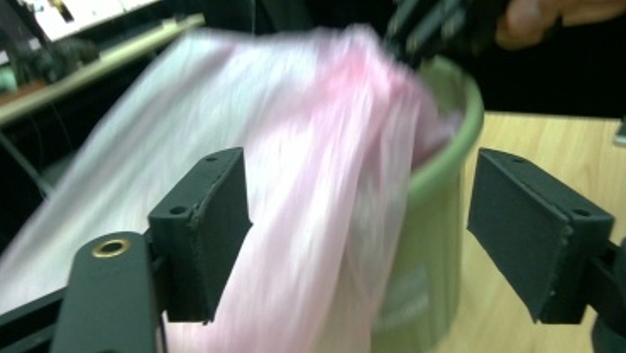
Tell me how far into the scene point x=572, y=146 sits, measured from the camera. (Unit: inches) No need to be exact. roughly 17 inches
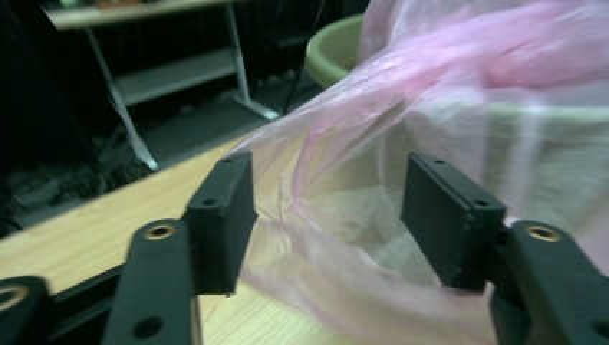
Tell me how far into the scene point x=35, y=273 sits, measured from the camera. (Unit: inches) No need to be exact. roughly 12 inches
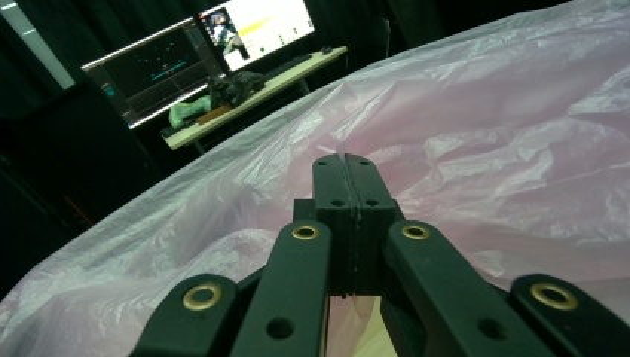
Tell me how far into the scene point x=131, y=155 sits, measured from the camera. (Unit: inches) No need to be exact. roughly 55 inches
